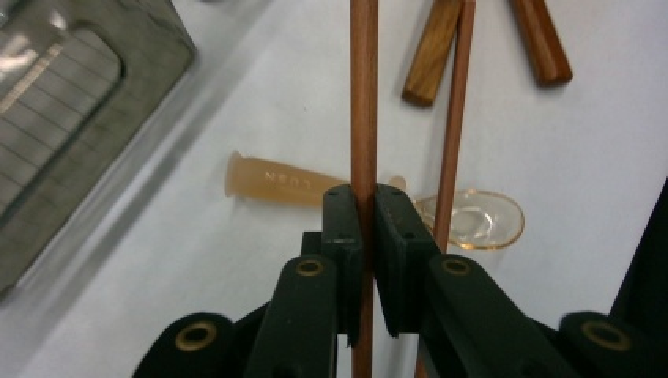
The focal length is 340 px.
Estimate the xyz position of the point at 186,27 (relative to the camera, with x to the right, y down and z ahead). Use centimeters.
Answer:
(-7.7, -8.5, 17.8)

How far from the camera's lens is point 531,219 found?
0.163m

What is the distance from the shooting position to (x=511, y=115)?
17.5cm

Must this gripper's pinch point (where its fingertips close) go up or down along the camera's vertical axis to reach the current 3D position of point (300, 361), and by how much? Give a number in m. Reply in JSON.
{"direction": "down", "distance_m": 0.017}

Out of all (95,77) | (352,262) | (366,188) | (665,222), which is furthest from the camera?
(665,222)

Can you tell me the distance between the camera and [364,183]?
94mm

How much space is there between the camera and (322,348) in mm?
50

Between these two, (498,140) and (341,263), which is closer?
(341,263)

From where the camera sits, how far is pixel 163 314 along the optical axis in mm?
147

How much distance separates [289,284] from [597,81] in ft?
0.669

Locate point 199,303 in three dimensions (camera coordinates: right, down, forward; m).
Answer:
(-0.059, 0.050, 0.148)

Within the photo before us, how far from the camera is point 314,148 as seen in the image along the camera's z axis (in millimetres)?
166

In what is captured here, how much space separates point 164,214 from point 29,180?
0.049 meters

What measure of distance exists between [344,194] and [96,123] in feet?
0.357

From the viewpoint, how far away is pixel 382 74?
17.7 centimetres

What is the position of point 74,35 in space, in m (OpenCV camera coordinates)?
(-0.083, -0.049, 0.109)

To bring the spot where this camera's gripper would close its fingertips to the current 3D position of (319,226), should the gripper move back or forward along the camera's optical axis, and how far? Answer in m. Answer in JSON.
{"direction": "forward", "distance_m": 0.044}

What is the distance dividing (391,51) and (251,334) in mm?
160

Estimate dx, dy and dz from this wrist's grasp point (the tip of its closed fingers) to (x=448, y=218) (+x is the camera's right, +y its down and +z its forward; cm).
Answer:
(4.3, 0.6, 4.3)

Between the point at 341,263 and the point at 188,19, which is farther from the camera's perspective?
the point at 188,19

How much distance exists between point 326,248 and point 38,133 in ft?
0.369

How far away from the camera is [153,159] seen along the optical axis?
0.161 metres

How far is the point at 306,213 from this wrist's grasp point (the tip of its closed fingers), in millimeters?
51

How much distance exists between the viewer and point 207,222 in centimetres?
15.6

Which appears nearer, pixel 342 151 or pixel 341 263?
pixel 341 263

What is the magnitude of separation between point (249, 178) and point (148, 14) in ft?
0.243

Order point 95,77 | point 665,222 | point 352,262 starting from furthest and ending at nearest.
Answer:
1. point 665,222
2. point 95,77
3. point 352,262
